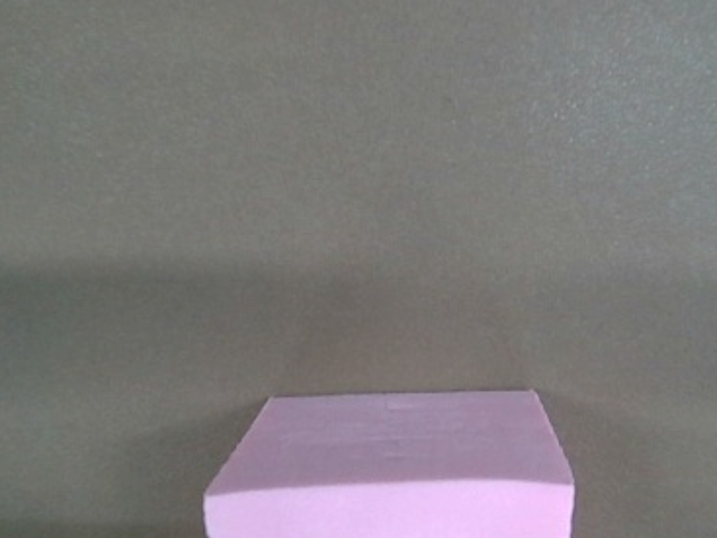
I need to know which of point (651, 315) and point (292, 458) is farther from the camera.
point (651, 315)
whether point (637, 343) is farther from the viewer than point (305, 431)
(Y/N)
Y
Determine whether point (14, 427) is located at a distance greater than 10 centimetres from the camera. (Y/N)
Y
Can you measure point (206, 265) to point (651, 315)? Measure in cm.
10.4 centimetres
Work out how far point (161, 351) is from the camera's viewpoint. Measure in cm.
18.2 centimetres
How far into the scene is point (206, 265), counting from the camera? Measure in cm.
18.0 centimetres
